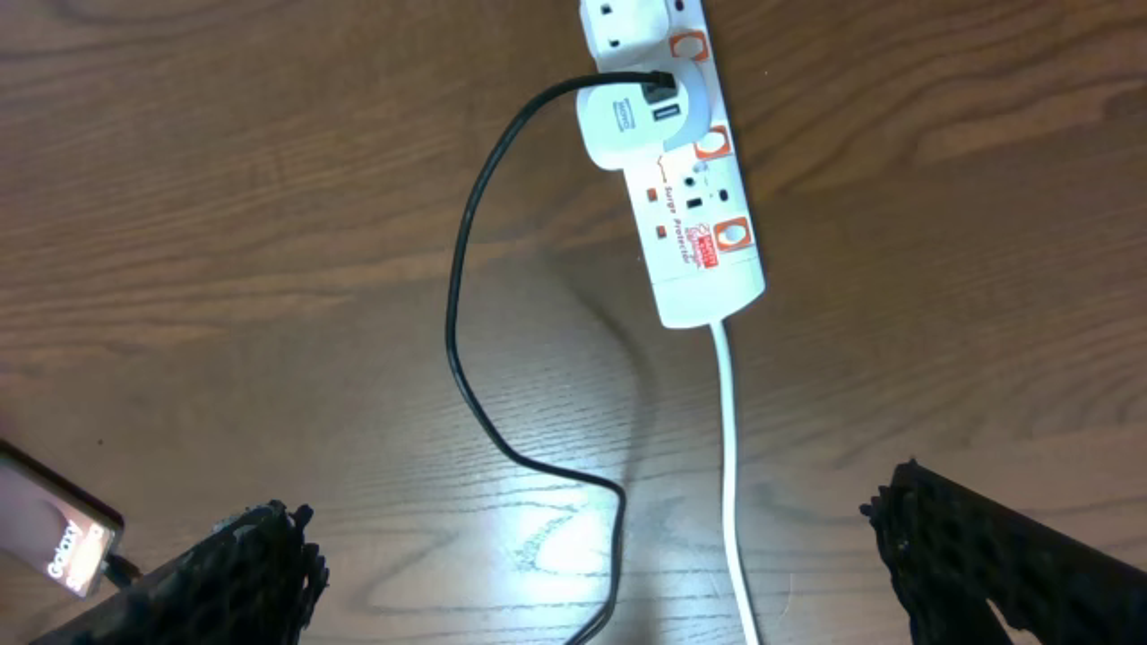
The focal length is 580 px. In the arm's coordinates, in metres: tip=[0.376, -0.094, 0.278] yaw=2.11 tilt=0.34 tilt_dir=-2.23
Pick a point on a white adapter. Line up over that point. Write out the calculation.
White adapter: pixel (655, 131)
Where the gripper would land: (625, 323)
Offset right in the image ~ 0.016 m
Offset up in the image ~ 0.108 m
Image right, in the arm's axes = (cos(yaw), sin(yaw)) = (cos(2.11), sin(2.11)) = (-0.513, 0.858)
Image up, in the arm's axes = (-sin(yaw), cos(yaw)) = (-0.858, -0.513)
Move = offset right * image right + offset up * image up = 0.016 * (-0.513, 0.858) + 0.108 * (-0.858, -0.513) = (-0.101, -0.042) m
Goal = tip + move = (0.376, -0.094) + (-0.101, -0.042) = (0.275, -0.136) m
Length of the move = sqrt((-0.101)**2 + (-0.042)**2) = 0.109 m
Lined up already (within 0.02 m)? 0.109 >= 0.02, so no
